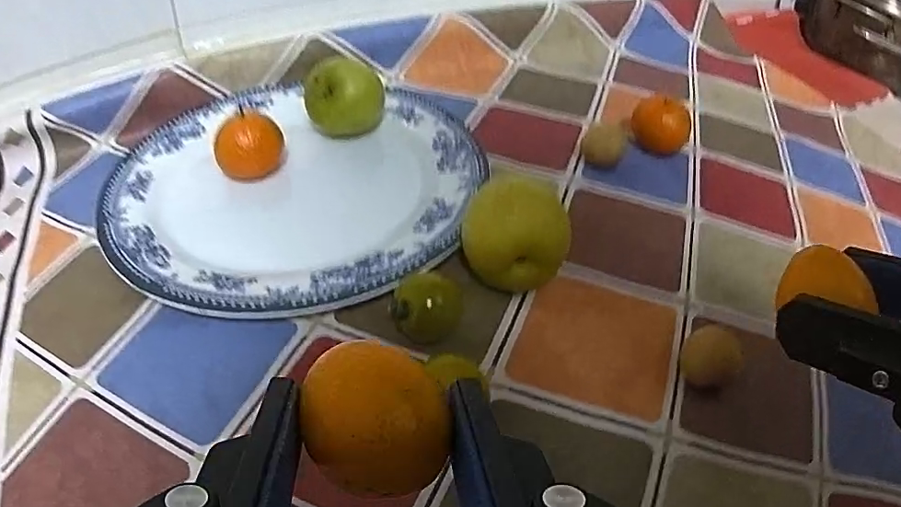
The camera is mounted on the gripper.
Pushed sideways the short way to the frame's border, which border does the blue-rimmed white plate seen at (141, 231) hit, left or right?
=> Left.
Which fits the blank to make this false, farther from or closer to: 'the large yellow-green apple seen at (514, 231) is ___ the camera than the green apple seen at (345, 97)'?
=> Farther from.
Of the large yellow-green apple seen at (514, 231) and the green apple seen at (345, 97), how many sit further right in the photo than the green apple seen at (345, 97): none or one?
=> One.
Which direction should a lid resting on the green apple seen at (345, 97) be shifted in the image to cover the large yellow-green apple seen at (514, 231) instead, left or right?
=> Right.
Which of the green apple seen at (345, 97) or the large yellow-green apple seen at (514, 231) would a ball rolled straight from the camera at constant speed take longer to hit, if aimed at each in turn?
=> The green apple.
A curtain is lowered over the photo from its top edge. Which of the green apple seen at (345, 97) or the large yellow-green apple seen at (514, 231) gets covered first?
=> The green apple.
